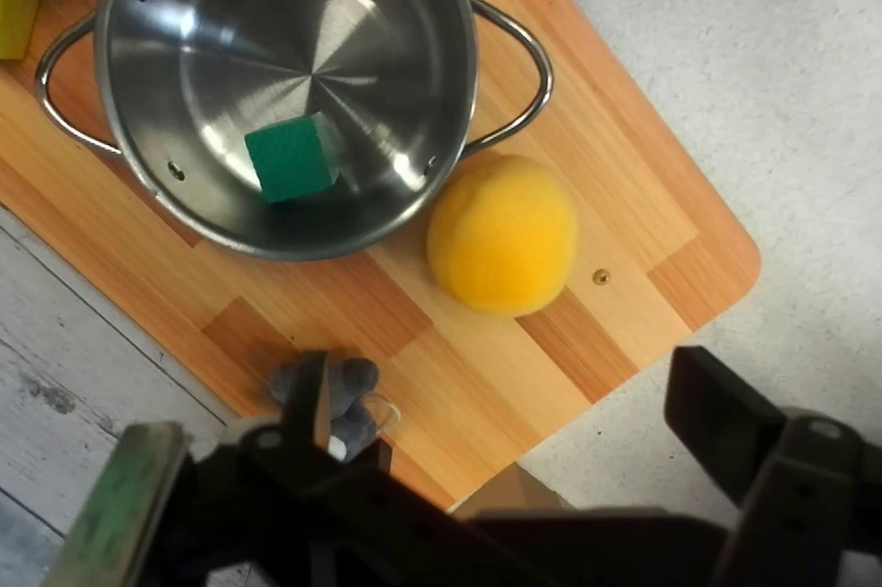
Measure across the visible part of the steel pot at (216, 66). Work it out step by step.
Actual span ≈ 16.7 cm
Opposite edges: (63, 130), (519, 130)
Apparent span = 519 - 63 = 456 px
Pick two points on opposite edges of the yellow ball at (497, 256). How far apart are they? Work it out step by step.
Actual span ≈ 7.2 cm
Opposite edges: (483, 310), (524, 158)
Apparent span = √((524 - 483)² + (310 - 158)²) = 157 px
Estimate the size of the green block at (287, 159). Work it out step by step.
Actual span ≈ 3.1 cm
Opposite edges: (255, 169), (328, 148)
Apparent span = √((328 - 255)² + (169 - 148)²) = 76 px
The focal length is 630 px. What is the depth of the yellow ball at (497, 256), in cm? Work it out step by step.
Depth = focal length × actual span / apparent span = 630 × 7.2 / 157 = 28.9 cm
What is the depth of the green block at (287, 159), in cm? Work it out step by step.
Depth = focal length × actual span / apparent span = 630 × 3.1 / 76 = 25.7 cm
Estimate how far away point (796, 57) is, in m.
0.798
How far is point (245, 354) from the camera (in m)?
0.325
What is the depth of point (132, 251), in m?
0.305
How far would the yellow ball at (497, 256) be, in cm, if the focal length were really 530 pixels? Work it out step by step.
Depth = focal length × actual span / apparent span = 530 × 7.2 / 157 = 24.3 cm
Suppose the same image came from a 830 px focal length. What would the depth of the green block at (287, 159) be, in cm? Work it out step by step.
Depth = focal length × actual span / apparent span = 830 × 3.1 / 76 = 33.9 cm
